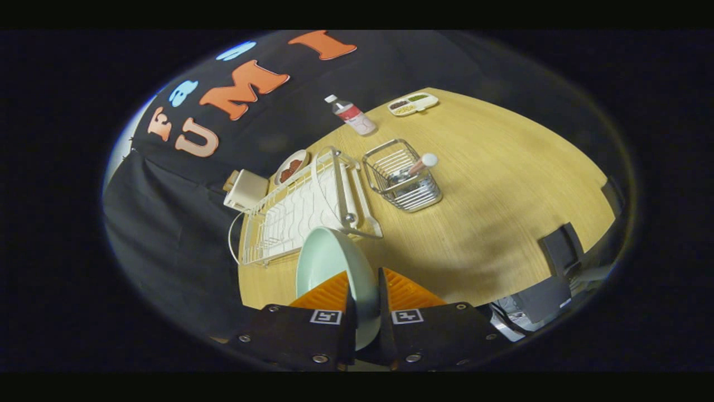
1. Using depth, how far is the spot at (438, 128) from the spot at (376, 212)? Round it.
26cm
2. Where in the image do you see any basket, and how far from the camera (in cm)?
(401, 176), 29cm
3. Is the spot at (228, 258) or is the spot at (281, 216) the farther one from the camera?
The spot at (228, 258)
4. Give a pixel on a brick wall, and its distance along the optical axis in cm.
I can't answer that: there isn't a brick wall in the photo.
